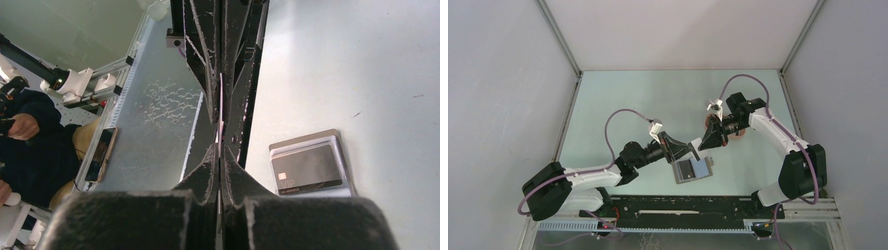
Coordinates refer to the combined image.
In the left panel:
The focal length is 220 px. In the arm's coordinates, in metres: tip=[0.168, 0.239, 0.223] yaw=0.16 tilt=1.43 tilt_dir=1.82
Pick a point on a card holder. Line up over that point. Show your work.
Card holder: pixel (303, 141)
Spot straight below the gripper: (303, 202)
Gap right in the image ~ 0.019 m
Gap up in the image ~ 0.084 m
Image right, in the arm's axes = (cos(yaw), sin(yaw)) = (cos(0.16), sin(0.16)) = (0.987, 0.159)
Image up, in the arm's axes = (-sin(yaw), cos(yaw)) = (-0.159, 0.987)
Move = gap right * image right + gap up * image up = 0.019 * (0.987, 0.159) + 0.084 * (-0.159, 0.987) = (0.005, 0.086) m
Target = tip + move = (0.168, 0.239) + (0.005, 0.086) = (0.173, 0.325) m
Length of the move = sqrt(0.005**2 + 0.086**2) = 0.086 m
Already lined up (within 0.02 m)? 0.086 >= 0.02, so no
